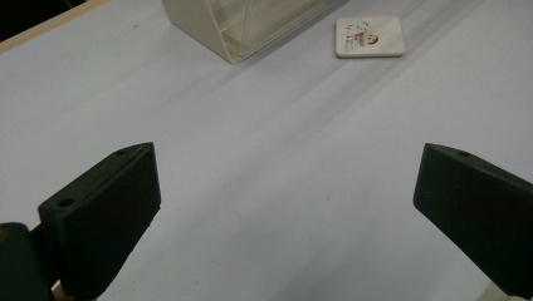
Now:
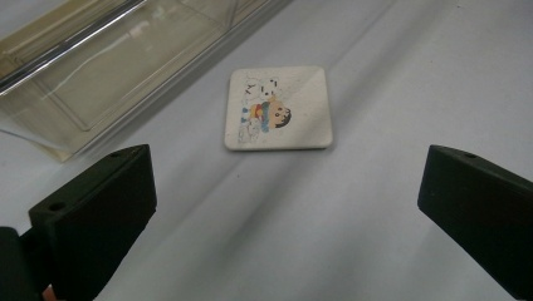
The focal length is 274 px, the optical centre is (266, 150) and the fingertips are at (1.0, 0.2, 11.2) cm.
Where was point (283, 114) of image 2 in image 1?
[373, 38]
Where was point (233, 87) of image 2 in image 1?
[338, 26]
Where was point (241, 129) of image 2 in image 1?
[347, 45]
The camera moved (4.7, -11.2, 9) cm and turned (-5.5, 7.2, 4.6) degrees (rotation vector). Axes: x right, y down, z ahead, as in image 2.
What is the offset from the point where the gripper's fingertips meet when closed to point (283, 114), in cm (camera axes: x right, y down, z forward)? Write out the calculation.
Same point in image 1: (373, 38)
Lens distortion: small
With the camera's turn undone = (373, 38) rotated by (5.5, -7.2, -4.6) degrees = (329, 4)
Parallax in y = 4 - 114 = -110 px
Pixels from centre = 4 - 150 = -146 px
Depth = (focal length · move down - pixels from centre · move ahead) / parallax = (274 · (-11.2) - (-146) · 9) / (-110) = (-3068.8 - (-1314)) / (-110) = -1754.8 / (-110) = 16.0 cm
Right of the camera = (x - centre x) · depth / focal length = (283 - 266) · 16.0 / 274 = 1.0 cm
Down from the camera = (y - centre y) · depth / focal length = (114 - 150) · 16.0 / 274 = -2.1 cm
From the fingertips = (right, down, depth) - fingertips = (1.0, -2.1, 16.0) - (1.0, 0.2, 11.2) = (0.0, -2.3, 4.8) cm
Between the fingers? no
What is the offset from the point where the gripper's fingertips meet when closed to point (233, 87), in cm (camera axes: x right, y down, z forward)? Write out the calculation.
Same point in image 1: (338, 26)
Lens distortion: small
With the camera's turn undone = (338, 26) rotated by (5.5, -7.2, -4.6) degrees = (293, -8)
Parallax in y = -8 - 87 = -95 px
Pixels from centre = -8 - 150 = -158 px
Depth = (focal length · move down - pixels from centre · move ahead) / parallax = (274 · (-11.2) - (-158) · 9) / (-95) = (-3068.8 - (-1422)) / (-95) = -1646.8 / (-95) = 17.3 cm
Right of the camera = (x - centre x) · depth / focal length = (233 - 266) · 17.3 / 274 = -2.1 cm
Down from the camera = (y - centre y) · depth / focal length = (87 - 150) · 17.3 / 274 = -4.0 cm
From the fingertips = (right, down, depth) - fingertips = (-2.1, -4.0, 17.3) - (1.0, 0.2, 11.2) = (-3.1, -4.2, 6.1) cm
Between the fingers? no
